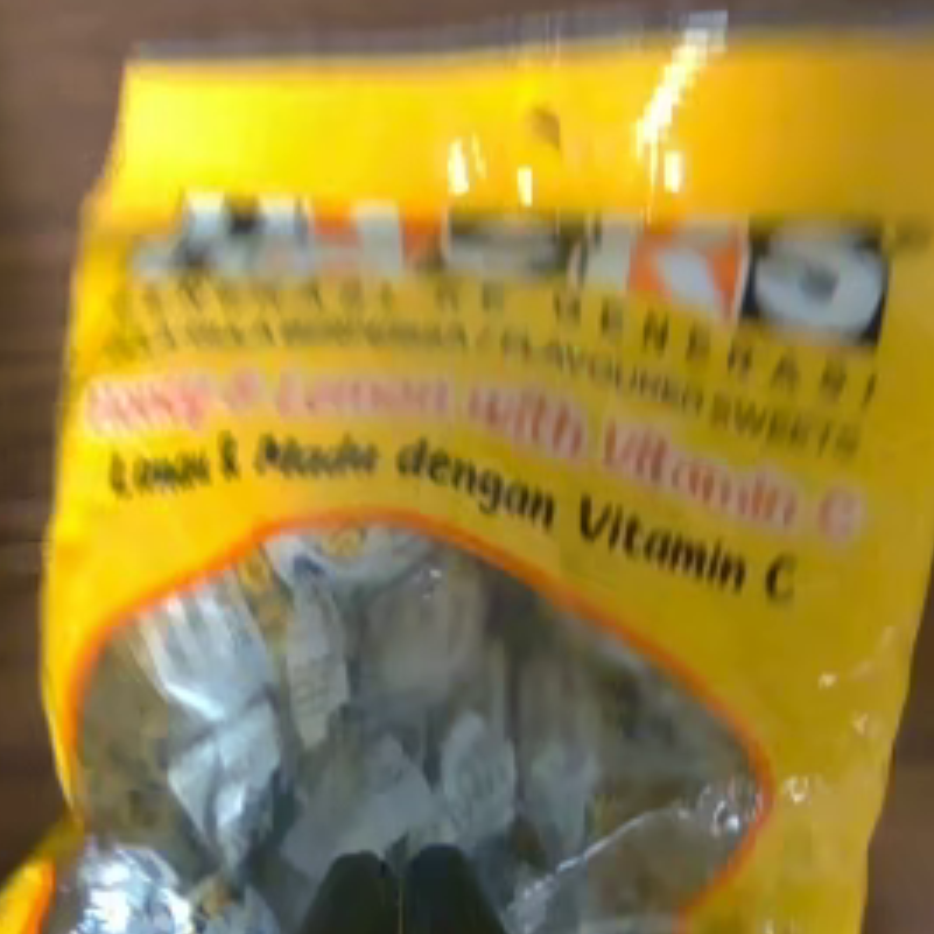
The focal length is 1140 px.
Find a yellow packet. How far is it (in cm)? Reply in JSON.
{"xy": [526, 295], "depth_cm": 12.7}
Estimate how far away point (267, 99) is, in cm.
15.3
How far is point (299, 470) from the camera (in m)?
0.123
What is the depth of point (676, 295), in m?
0.127
